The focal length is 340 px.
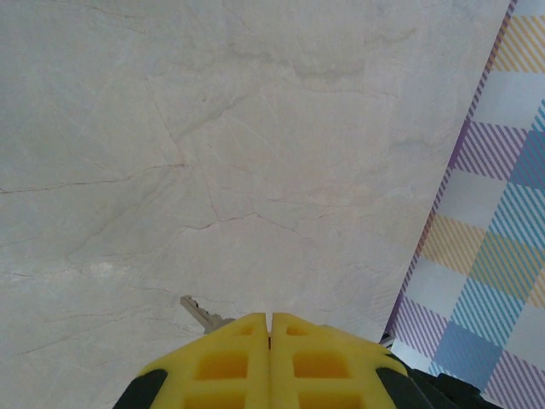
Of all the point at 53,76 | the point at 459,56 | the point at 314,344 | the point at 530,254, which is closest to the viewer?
the point at 314,344

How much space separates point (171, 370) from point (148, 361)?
0.231 metres

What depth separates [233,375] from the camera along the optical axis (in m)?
0.072

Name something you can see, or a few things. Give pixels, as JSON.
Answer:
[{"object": "key", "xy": [197, 308]}]

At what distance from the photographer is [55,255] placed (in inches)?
7.39

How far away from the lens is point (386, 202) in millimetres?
442

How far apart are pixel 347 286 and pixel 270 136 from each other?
269mm

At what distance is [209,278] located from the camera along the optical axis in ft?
0.899

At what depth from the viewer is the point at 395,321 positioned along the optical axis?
0.675m

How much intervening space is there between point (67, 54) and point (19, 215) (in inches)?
3.30

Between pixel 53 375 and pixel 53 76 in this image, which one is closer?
pixel 53 76

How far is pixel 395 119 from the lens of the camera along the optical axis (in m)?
0.388

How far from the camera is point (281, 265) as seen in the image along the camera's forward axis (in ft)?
1.093

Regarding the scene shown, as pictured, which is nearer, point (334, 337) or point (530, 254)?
point (334, 337)

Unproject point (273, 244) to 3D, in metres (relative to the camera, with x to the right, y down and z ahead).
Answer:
(0.006, 0.036, 0.315)

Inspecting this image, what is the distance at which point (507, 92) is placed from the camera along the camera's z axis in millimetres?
559

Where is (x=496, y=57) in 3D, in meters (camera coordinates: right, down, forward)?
(0.396, -0.256, 0.572)

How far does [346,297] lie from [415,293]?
0.879ft
